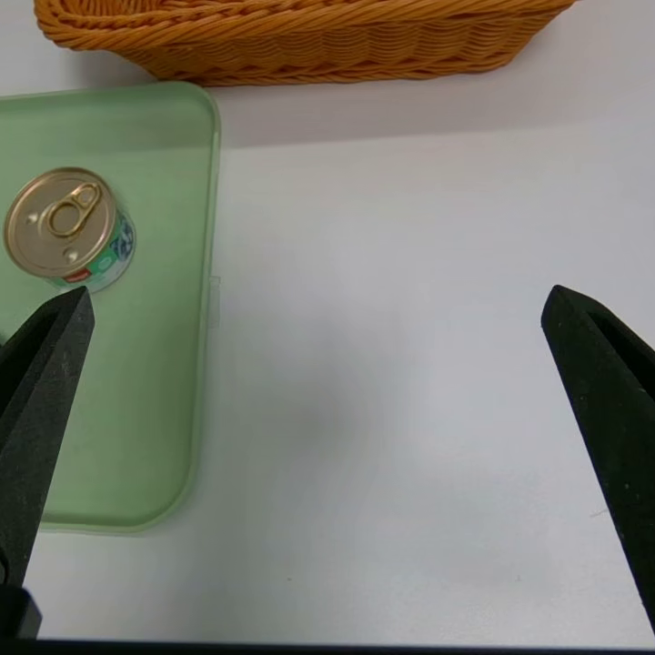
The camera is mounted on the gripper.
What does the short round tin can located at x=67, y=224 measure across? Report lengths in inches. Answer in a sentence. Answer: For the short round tin can located at x=67, y=224, the width is 2.8 inches.
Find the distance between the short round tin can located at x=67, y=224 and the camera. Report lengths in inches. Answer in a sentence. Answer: The distance between the lens and the short round tin can located at x=67, y=224 is 12.7 inches.
